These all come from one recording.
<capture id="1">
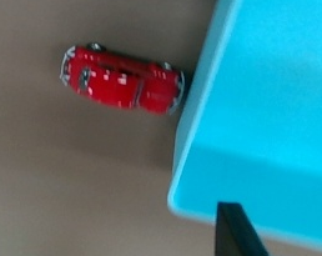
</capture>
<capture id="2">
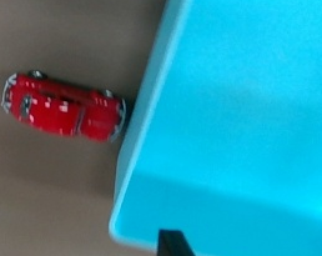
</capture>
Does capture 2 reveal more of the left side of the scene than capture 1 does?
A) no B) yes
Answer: A) no
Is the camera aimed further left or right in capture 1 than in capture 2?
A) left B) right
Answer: A) left
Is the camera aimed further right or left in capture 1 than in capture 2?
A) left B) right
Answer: A) left
